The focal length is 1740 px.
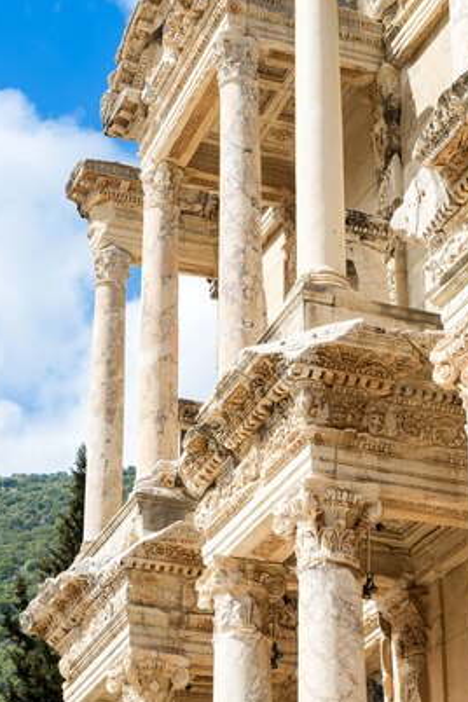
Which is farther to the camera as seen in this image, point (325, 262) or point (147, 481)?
point (147, 481)

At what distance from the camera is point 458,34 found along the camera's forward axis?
13035mm

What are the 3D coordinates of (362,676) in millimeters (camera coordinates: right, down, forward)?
(1086, 2755, 14693)

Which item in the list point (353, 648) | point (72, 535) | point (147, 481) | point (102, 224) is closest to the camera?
point (353, 648)

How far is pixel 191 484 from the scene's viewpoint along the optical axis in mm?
17679

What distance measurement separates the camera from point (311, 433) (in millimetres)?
15297

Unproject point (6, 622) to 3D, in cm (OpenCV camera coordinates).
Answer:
(-486, 579, 3712)

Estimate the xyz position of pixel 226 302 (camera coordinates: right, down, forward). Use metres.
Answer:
(-0.08, -0.50, 18.36)

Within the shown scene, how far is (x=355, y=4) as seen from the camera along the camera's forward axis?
73.6 ft

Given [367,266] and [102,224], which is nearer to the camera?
[367,266]

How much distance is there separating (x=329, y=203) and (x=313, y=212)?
0.17 m

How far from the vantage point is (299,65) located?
1719 centimetres

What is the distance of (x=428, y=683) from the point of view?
18.6m

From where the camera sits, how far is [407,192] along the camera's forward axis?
64.2 feet

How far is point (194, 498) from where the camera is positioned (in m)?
19.6

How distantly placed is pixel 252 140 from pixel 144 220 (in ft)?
11.8

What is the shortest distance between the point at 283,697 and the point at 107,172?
7.81 metres

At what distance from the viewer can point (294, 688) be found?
21.3 meters

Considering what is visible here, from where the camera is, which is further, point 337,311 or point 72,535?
point 72,535

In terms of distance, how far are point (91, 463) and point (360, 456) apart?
7.81m

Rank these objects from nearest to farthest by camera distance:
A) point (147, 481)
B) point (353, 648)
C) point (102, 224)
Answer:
point (353, 648) → point (147, 481) → point (102, 224)

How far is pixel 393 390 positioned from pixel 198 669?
20.4 feet

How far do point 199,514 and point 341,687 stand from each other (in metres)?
3.58
